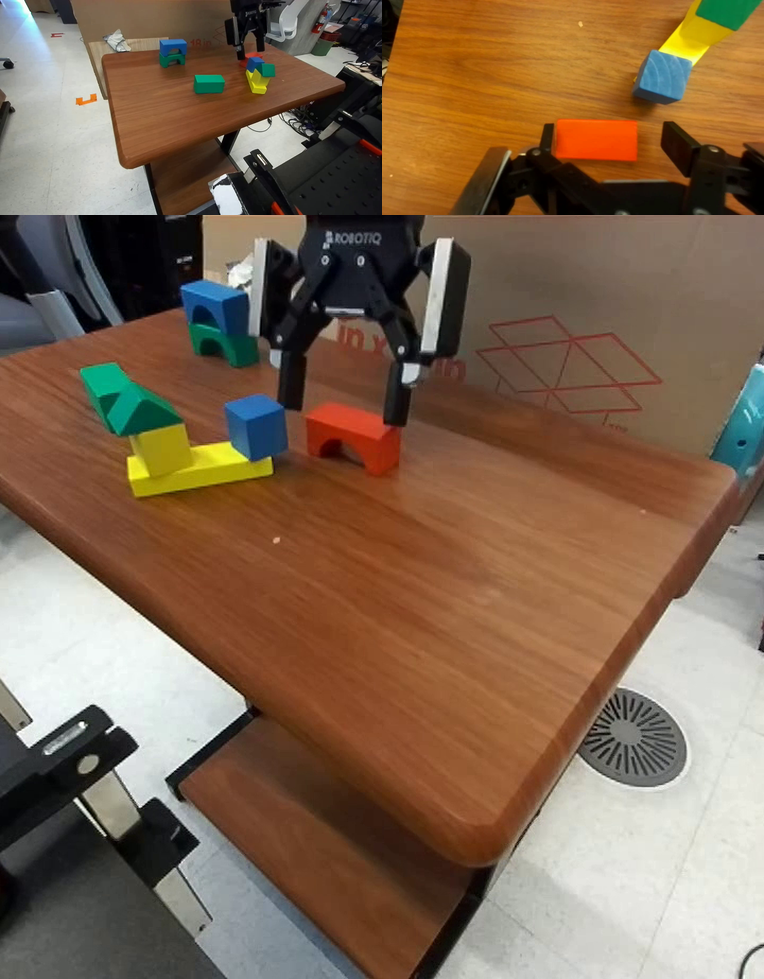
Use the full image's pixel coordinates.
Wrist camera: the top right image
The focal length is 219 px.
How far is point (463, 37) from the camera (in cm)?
21.5
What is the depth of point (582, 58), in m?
0.201
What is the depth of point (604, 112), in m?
0.194
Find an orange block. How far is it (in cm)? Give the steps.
Position in the image: (596, 139)
Edges: (594, 159), (595, 119)
Size in the image = √((595 - 594)² + (159 - 119)²) = 40 px
Real size ≈ 3.0 cm
Depth = focal length × real size / size in the image = 219 × 3.0 / 40 = 16.4 cm
